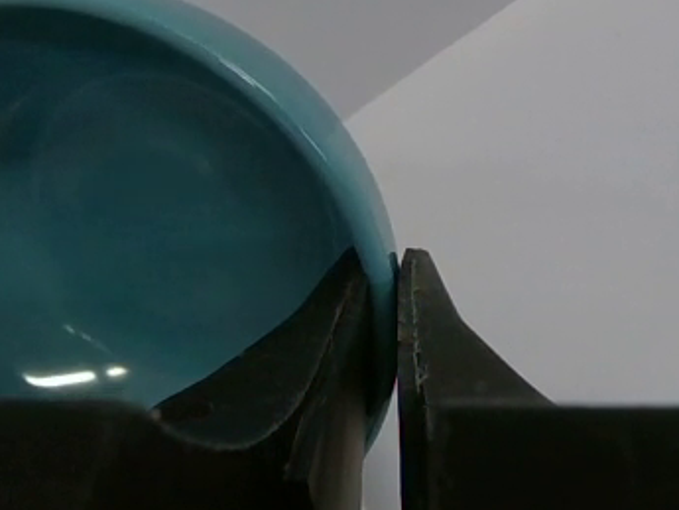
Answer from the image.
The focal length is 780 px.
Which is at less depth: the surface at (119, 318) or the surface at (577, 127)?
surface at (119, 318)
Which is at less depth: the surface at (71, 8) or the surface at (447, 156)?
surface at (71, 8)
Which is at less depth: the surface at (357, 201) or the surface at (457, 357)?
surface at (457, 357)
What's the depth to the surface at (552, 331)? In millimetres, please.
523
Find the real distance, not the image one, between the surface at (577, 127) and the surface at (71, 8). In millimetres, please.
430
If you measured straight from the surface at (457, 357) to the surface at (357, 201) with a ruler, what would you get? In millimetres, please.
41
